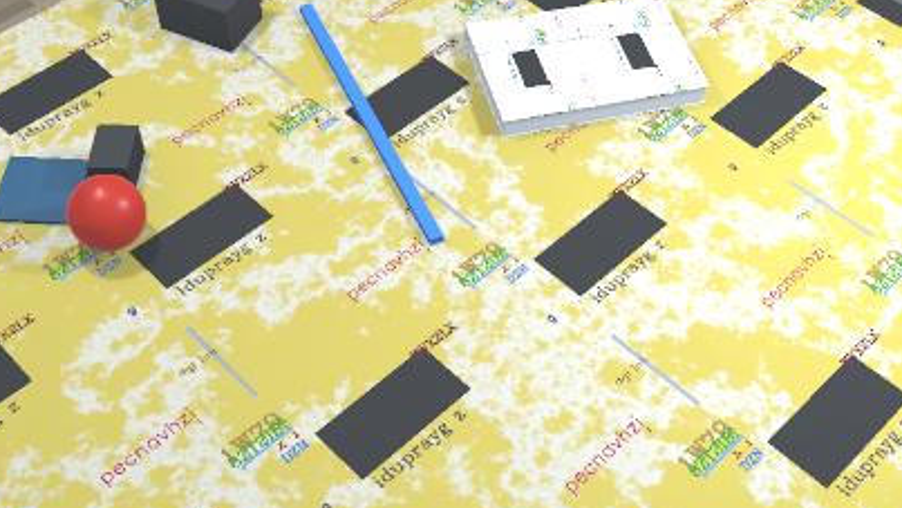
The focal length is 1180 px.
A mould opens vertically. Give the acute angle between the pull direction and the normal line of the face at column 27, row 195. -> Approximately 0 degrees.
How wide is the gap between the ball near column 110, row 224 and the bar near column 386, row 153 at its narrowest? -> Approximately 7 inches.
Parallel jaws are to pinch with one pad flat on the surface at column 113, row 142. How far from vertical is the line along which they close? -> Approximately 0 degrees.
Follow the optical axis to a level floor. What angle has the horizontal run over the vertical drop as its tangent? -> Approximately 38 degrees.
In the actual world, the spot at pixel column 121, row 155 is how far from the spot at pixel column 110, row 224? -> Approximately 3 inches.
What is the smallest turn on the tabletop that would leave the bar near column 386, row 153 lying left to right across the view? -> Approximately 66 degrees.
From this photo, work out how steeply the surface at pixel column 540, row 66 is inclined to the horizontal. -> Approximately 0 degrees.
